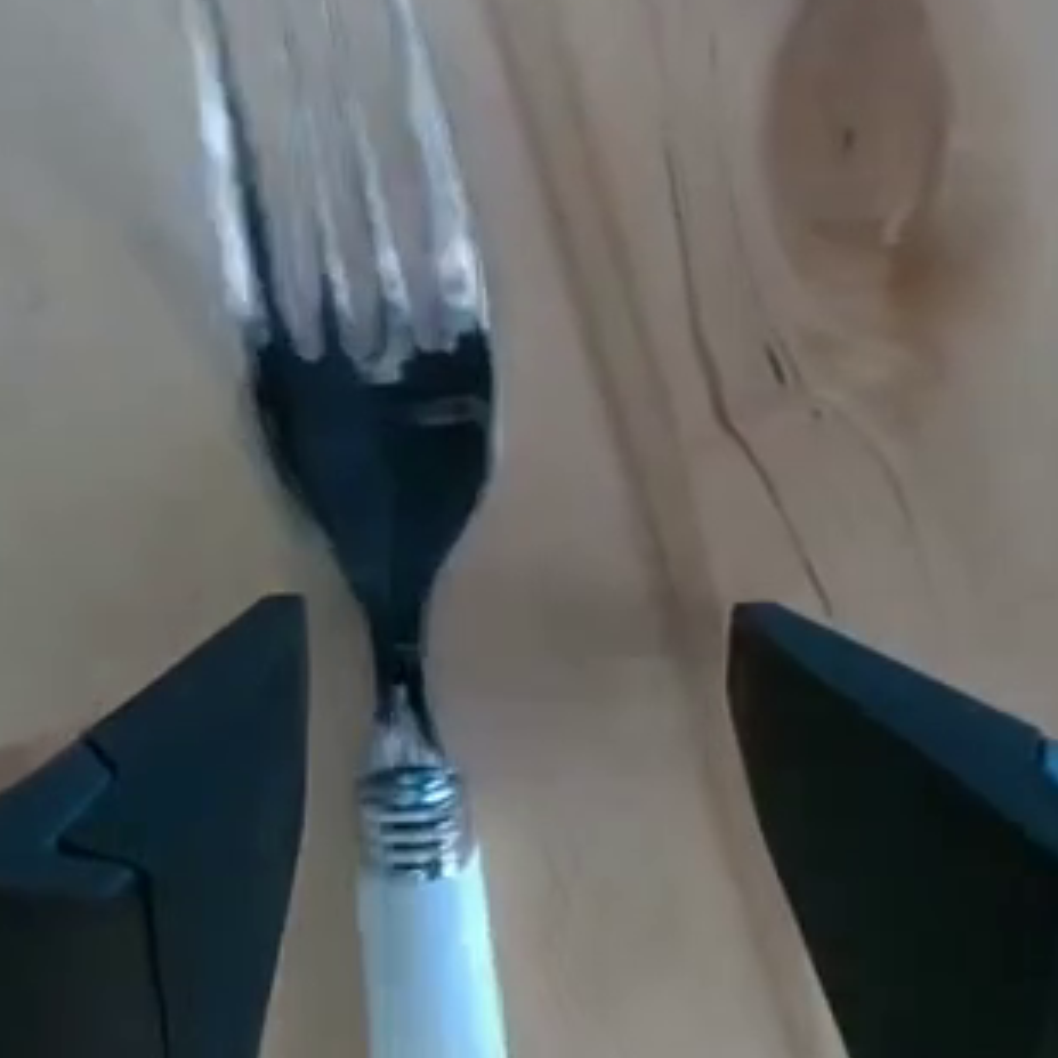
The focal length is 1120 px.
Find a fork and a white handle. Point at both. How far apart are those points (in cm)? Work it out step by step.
Fork: pixel (371, 371), depth ≈ 10.7 cm
White handle: pixel (426, 915), depth ≈ 11.4 cm
Gap in the image plane ≈ 5.6 cm
Depth gap = 11.4 - 10.7 = 0.7 cm
Straight-line distance = √(gap in the image plane² + depth gap²) = √(5.6² + 0.7²) = 5.6 cm
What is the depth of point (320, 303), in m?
0.107
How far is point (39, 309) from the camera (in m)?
0.109
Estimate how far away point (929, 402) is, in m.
0.107
